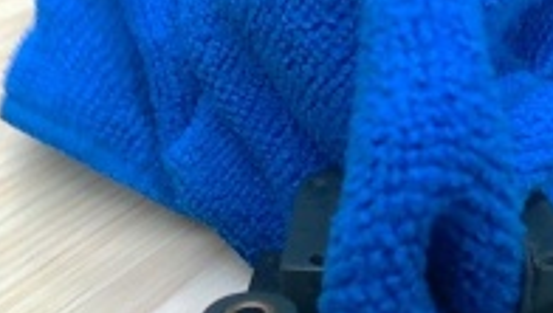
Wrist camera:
How far off is point (531,111) from whoever took this picture (centimetres)? No need to be exact. Just the number. 9
Figure out whether point (486,21) or point (193,303) is nearer the camera. point (486,21)
Please report the distance between the lens and the blue cloth near (416,128). I need it in centimetres. No need to be exact. Just the number. 7
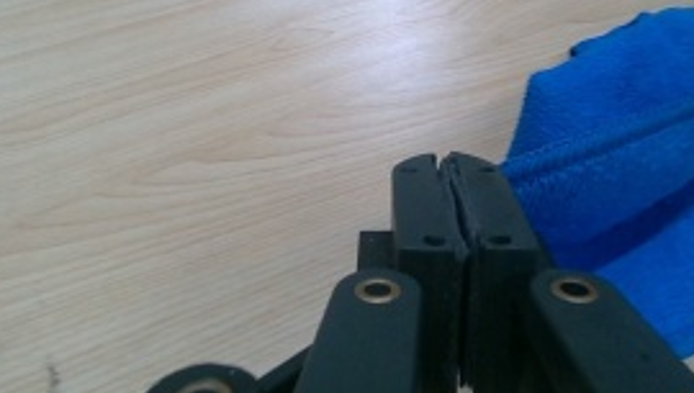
How far off is point (186,317) from whoever took this picture (centimetres)? No need to be exact. Just the number. 18
Figure out whether point (253,57) or point (8,206) is nearer the camera. point (8,206)
Please report the distance between the lens and point (543,260). I need it in centimetres. No need to be exact. Just the number. 8
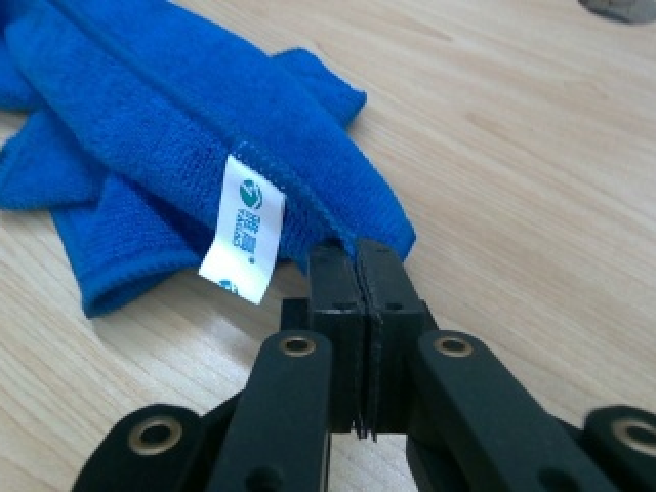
How far off is point (195,398) from whoever took this picture (centimetres)? No need to be exact. Just the number. 13
Figure out whether point (214,374) or the small white label near (244,226) is nearer the camera. small white label near (244,226)
Please report the distance between the lens and point (626,302). I need it in centimetres. No need to be exact. Just the number. 16
